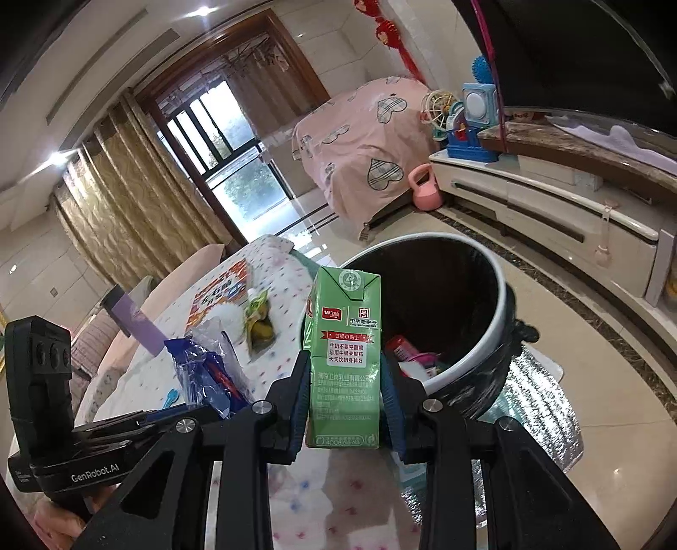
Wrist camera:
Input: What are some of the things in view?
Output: carton, trash bin, kettlebell, curtains, cabinet
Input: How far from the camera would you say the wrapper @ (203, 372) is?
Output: 145 millimetres from the camera.
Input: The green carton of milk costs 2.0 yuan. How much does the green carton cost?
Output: The green carton costs 2.0 yuan.
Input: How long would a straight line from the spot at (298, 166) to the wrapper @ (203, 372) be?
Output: Best guess: 3602 millimetres.
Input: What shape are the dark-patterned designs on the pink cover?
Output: hearts
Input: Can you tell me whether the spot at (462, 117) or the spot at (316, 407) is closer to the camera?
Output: The closer one is the spot at (316, 407).
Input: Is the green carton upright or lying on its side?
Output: The green carton is upright.
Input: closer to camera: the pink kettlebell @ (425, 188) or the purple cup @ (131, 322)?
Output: Pretty sure it's the purple cup.
